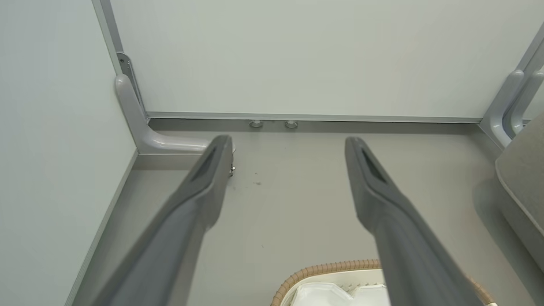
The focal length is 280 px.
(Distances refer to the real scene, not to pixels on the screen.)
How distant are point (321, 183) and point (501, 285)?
0.393 metres

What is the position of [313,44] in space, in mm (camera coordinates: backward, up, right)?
(-594, 236, 92)

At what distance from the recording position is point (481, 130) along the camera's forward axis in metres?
0.843

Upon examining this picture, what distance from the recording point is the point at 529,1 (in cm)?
54.2

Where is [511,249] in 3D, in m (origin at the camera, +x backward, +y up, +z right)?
(-0.568, -0.201, 0.497)

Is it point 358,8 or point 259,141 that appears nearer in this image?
point 358,8

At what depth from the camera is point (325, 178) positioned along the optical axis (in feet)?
2.238

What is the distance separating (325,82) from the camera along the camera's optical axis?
0.661 m

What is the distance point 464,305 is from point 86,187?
49.5 centimetres

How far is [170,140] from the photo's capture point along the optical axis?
2.007 feet

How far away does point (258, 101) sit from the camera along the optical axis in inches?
27.23

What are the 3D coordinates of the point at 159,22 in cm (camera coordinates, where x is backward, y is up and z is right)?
(-54.4, 26.0, -22.5)

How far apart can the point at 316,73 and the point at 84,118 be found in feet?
1.523

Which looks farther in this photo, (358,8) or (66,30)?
(358,8)

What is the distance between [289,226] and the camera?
59.1 centimetres

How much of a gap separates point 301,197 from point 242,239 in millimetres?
162

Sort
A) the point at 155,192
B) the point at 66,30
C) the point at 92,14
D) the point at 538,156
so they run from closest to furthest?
the point at 66,30 → the point at 92,14 → the point at 538,156 → the point at 155,192

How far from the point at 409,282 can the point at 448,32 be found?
0.701 metres

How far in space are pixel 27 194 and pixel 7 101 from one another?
105 mm

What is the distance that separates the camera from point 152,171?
2.204ft

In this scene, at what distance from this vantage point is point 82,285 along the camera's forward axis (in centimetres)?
49.2

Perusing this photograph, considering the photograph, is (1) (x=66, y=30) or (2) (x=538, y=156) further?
(2) (x=538, y=156)

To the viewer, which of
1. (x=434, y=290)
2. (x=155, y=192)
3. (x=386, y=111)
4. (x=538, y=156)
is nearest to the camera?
(x=434, y=290)
